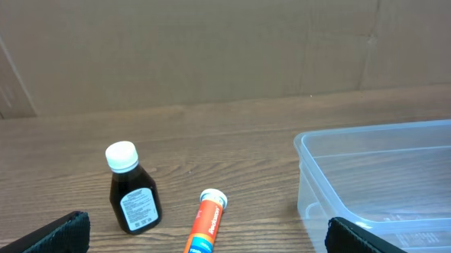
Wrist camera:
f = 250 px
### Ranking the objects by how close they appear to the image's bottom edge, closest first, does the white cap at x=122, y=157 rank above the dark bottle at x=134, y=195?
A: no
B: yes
A

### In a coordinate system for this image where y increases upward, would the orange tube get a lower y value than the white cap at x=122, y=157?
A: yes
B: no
A

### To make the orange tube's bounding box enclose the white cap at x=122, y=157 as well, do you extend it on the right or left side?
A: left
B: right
A

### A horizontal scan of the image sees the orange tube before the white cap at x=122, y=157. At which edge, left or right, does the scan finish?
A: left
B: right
A

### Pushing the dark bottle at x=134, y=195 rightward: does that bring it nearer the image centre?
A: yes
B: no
A

